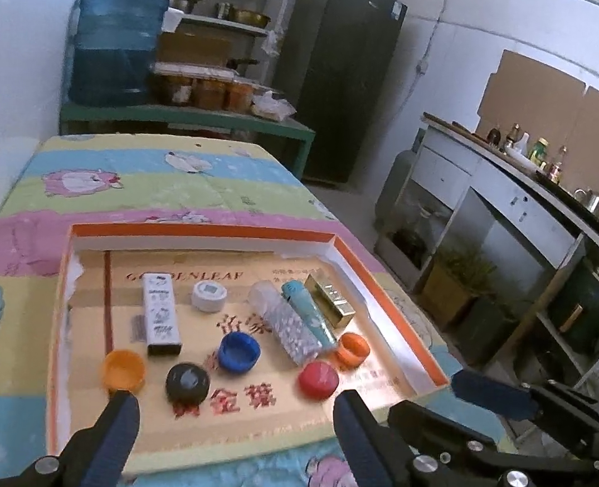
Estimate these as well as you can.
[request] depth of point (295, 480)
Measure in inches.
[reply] 6.9 inches
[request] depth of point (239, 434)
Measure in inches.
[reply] 7.5 inches
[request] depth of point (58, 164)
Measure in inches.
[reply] 17.5 inches
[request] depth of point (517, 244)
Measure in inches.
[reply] 52.8 inches
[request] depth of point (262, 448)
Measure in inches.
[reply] 6.8 inches
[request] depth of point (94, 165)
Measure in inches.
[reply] 18.4 inches
